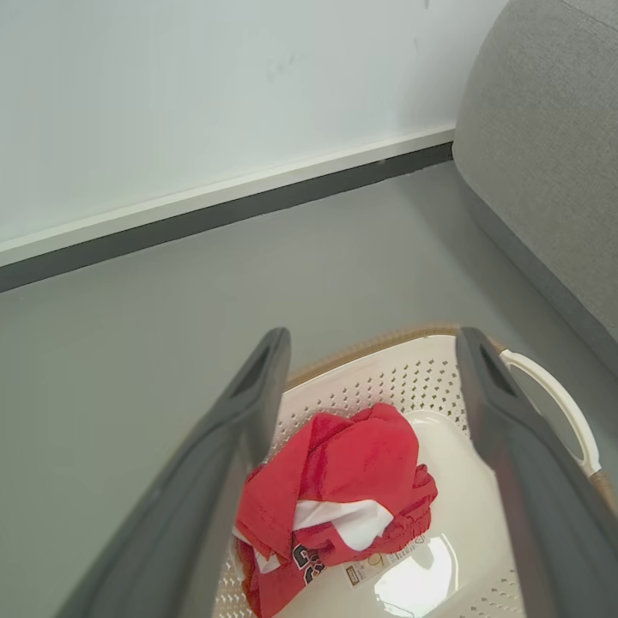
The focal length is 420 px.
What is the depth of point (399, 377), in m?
0.407
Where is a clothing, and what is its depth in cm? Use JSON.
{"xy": [334, 480], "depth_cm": 36.0}
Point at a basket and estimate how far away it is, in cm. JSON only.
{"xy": [420, 378], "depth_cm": 41.8}
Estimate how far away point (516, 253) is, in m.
0.515
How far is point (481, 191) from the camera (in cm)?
51.3
